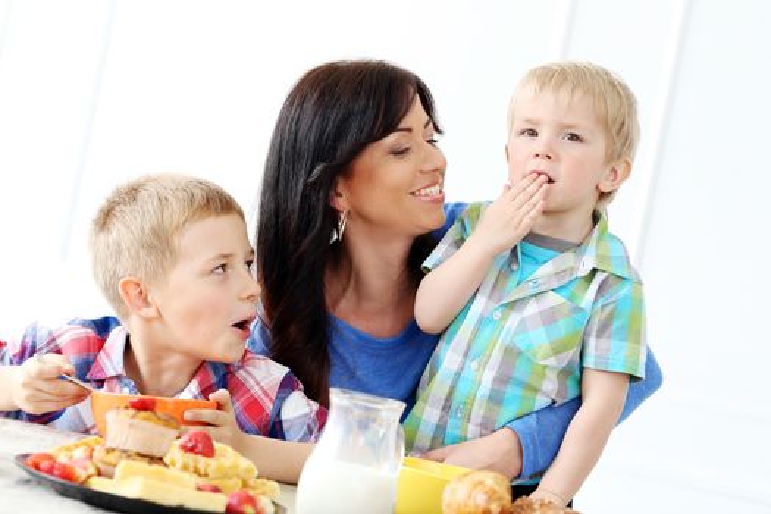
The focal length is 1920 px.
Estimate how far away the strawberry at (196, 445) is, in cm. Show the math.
Edge pixels: (179, 438), (214, 447)
Physical span ~ 2.7 cm
Span in pixels = sqrt((214 - 179)**2 + (447 - 438)**2) = 36 px
Depth = focal length * physical span / span in pixels = 1920 * 2.7 / 36 = 144.0 cm
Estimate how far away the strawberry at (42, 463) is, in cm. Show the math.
Edge pixels: (28, 456), (53, 467)
Physical span ~ 2.0 cm
Span in pixels = sqrt((53 - 28)**2 + (467 - 456)**2) = 27 px
Depth = focal length * physical span / span in pixels = 1920 * 2.0 / 27 = 142.2 cm
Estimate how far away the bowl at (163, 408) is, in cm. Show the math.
Edge pixels: (88, 397), (217, 408)
Physical span ~ 10.3 cm
Span in pixels = sqrt((217 - 88)**2 + (408 - 397)**2) = 129 px
Depth = focal length * physical span / span in pixels = 1920 * 10.3 / 129 = 153.3 cm
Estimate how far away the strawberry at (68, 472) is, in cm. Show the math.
Edge pixels: (51, 467), (86, 478)
Physical span ~ 2.7 cm
Span in pixels = sqrt((86 - 51)**2 + (478 - 467)**2) = 37 px
Depth = focal length * physical span / span in pixels = 1920 * 2.7 / 37 = 140.1 cm
